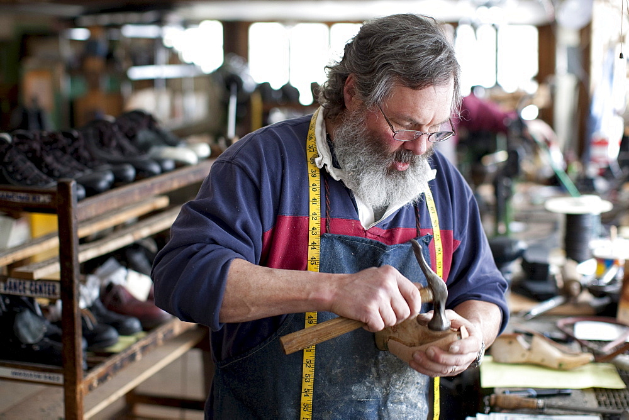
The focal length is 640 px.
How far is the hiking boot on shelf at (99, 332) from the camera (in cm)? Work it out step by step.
Endpoints: (88, 309), (88, 350)
Physical span: about 15.6 cm
Span in the image = 350 - 309 = 41 px
Depth = focal length * physical span / span in the image = 640 * 15.6 / 41 = 243.5 cm
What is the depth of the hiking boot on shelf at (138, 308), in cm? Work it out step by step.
Endpoints: (101, 289), (164, 323)
Physical span: about 30.7 cm
Span in the image = sqrt((164 - 101)^2 + (323 - 289)^2) = 72 px
Depth = focal length * physical span / span in the image = 640 * 30.7 / 72 = 272.9 cm
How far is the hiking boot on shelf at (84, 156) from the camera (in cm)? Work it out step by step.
Endpoints: (54, 132), (133, 181)
Physical span: about 39.9 cm
Span in the image = sqrt((133 - 54)^2 + (181 - 132)^2) = 93 px
Depth = focal length * physical span / span in the image = 640 * 39.9 / 93 = 274.6 cm
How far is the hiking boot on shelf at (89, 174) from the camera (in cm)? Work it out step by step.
Endpoints: (51, 131), (103, 191)
Physical span: about 32.2 cm
Span in the image = sqrt((103 - 51)^2 + (191 - 131)^2) = 79 px
Depth = focal length * physical span / span in the image = 640 * 32.2 / 79 = 260.9 cm
